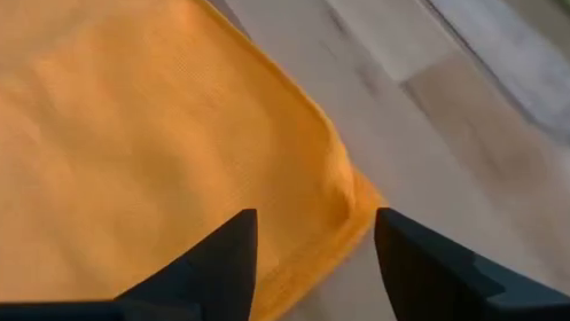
distance from camera to the point at (470, 115)? -> About 15.9 cm
Please identify which of the point at (435, 180) and the point at (249, 28) is nearest the camera. -> The point at (435, 180)
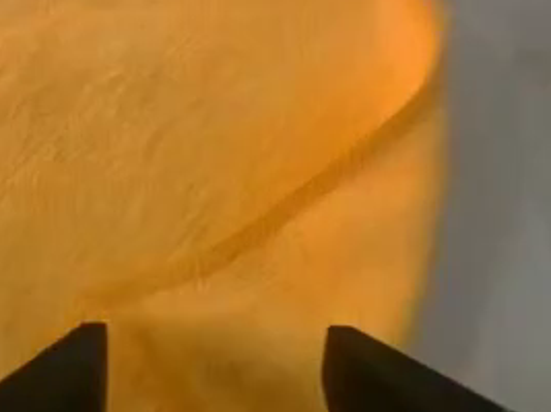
distance from camera to the point at (549, 81)? -> About 19.9 cm
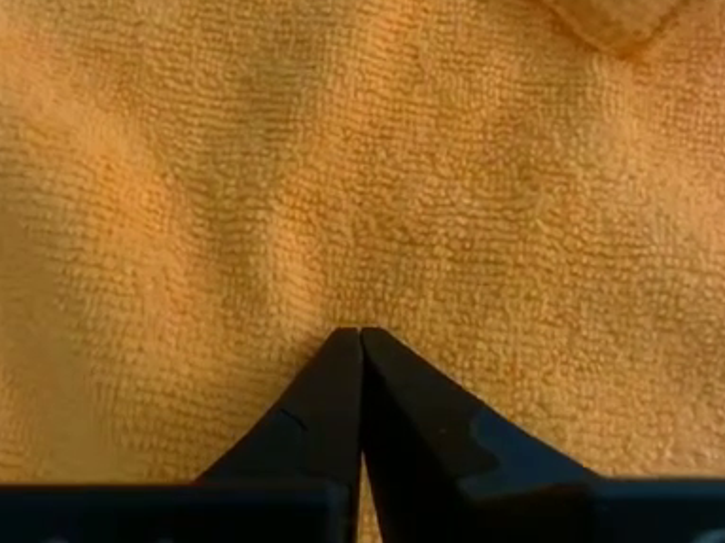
distance from camera to the point at (40, 424)? -> About 9.9 cm
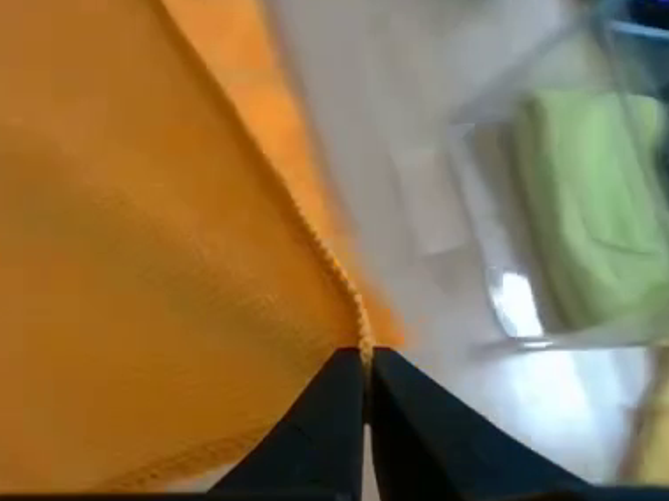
distance from camera to the point at (590, 117)? -> About 37.8 cm
